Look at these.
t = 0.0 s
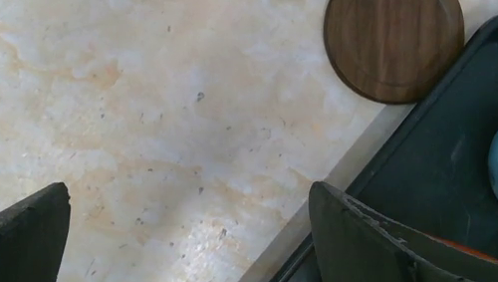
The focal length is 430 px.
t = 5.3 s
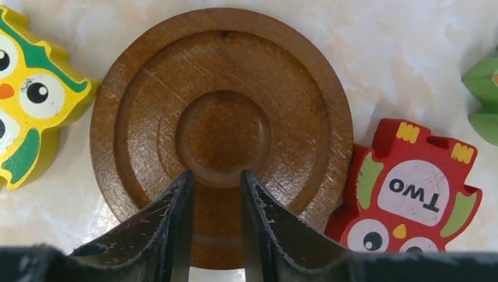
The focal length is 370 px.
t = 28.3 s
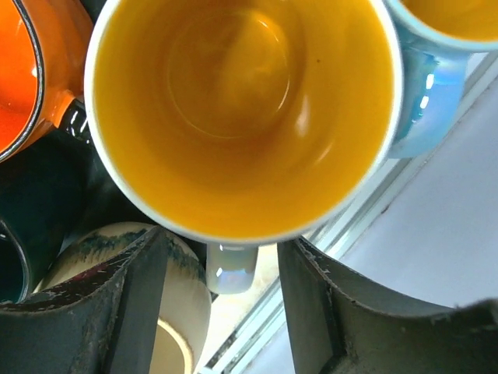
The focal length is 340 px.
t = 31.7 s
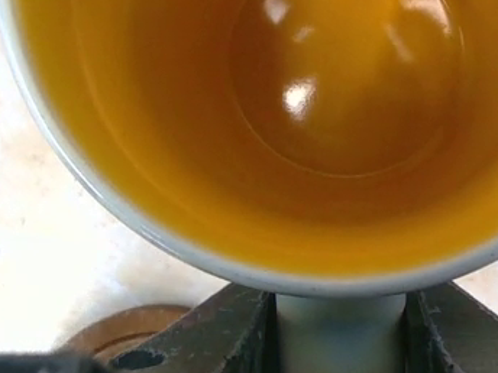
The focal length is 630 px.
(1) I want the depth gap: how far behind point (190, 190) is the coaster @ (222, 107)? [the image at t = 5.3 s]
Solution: 0.8 in
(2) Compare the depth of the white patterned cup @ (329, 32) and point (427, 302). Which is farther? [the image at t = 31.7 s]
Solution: the white patterned cup @ (329, 32)
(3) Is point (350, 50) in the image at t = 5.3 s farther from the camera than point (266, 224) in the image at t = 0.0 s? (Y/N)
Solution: N
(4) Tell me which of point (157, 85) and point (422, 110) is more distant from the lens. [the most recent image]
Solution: point (422, 110)
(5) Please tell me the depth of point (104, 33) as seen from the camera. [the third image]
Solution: 3.0 in
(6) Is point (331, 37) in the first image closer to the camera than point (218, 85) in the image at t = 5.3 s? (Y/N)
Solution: N
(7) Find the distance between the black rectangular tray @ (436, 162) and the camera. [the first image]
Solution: 11.3 in
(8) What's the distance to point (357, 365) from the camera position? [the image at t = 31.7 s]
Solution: 3.9 in
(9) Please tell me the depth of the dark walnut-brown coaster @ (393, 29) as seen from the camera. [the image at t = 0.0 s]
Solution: 10.9 in
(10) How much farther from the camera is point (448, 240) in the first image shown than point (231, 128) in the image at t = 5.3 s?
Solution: 5.2 in
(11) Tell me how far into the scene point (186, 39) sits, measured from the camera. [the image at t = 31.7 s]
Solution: 4.8 in
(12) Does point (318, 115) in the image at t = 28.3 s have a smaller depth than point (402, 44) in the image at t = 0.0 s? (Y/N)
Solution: Y
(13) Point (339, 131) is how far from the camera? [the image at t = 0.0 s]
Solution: 10.9 in
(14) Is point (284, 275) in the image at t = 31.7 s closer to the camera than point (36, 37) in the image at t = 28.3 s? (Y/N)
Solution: Y
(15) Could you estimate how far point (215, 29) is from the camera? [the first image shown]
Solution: 10.2 in
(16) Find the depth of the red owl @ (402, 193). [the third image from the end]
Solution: 6.2 in
